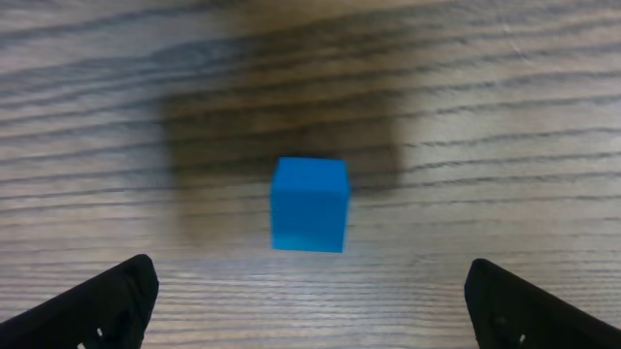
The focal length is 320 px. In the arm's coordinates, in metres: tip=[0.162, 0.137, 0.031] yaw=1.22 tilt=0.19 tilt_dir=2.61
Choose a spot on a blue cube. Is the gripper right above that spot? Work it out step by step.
Blue cube: pixel (310, 206)
Where the gripper would land: (313, 242)
Offset right in the image: about -0.001 m
Offset up in the image: about 0.015 m
Image right, in the arm's axes = (cos(yaw), sin(yaw)) = (cos(1.22), sin(1.22)) = (0.344, 0.939)
Image up, in the arm's axes = (-sin(yaw), cos(yaw)) = (-0.939, 0.344)
Move = offset right * image right + offset up * image up = -0.001 * (0.344, 0.939) + 0.015 * (-0.939, 0.344) = (-0.014, 0.004) m
New position = tip + move = (0.162, 0.137) + (-0.014, 0.004) = (0.148, 0.141) m
Distance to move = sqrt((-0.014)^2 + 0.004^2) = 0.015 m
Lined up (within 0.02 m)? 0.015 < 0.02, so yes
